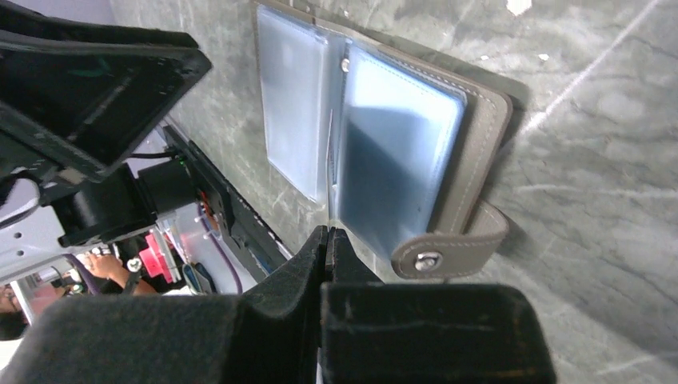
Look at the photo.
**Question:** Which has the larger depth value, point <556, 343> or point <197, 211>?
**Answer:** Point <197, 211>.

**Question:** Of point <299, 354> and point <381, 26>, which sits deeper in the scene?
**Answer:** Point <381, 26>.

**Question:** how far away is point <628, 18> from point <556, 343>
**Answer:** ~11.0cm.

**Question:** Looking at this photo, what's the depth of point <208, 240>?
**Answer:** ~59.0cm.

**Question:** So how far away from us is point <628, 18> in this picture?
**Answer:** ~8.1cm.

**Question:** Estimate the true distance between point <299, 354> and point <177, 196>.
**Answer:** ~42.7cm.

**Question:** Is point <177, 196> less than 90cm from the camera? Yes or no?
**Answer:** Yes.

